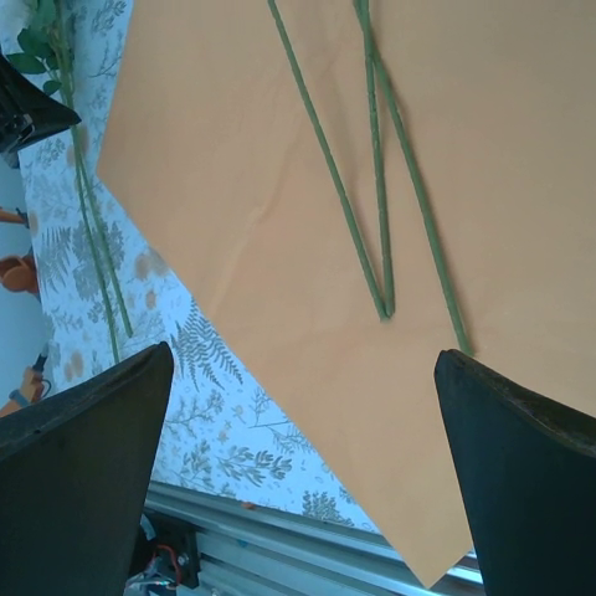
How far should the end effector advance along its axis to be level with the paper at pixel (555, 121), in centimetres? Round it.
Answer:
15
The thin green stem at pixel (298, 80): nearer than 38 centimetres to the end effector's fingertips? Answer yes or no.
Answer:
yes
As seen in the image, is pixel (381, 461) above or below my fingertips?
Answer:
below
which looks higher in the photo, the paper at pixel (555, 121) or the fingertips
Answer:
the paper at pixel (555, 121)
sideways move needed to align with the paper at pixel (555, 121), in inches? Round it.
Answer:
right by 5
